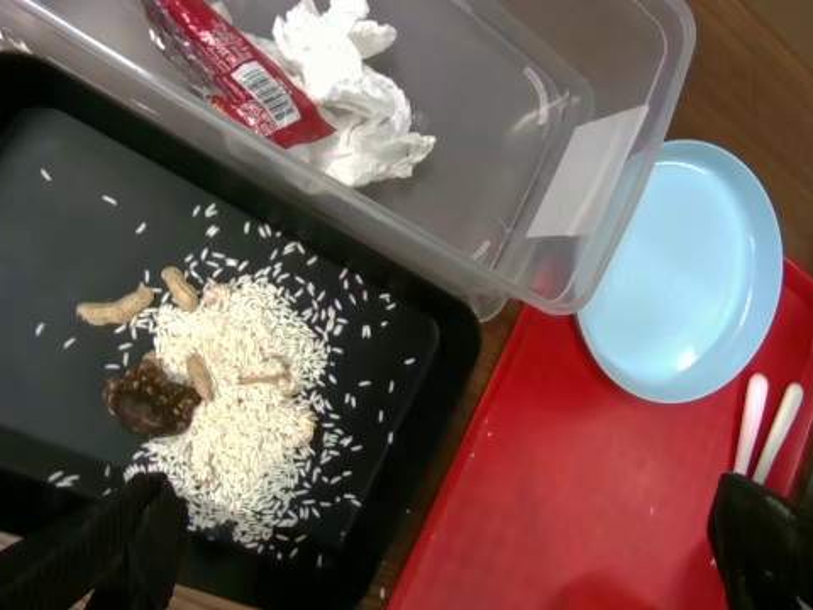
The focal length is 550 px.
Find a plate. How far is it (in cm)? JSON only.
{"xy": [678, 312], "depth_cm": 41.9}
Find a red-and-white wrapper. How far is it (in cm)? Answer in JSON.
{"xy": [231, 73], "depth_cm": 24.6}
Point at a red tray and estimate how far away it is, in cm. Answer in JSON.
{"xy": [566, 526], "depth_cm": 38.5}
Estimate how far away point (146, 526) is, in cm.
8.4
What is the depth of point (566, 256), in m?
0.288
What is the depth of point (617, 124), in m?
0.311
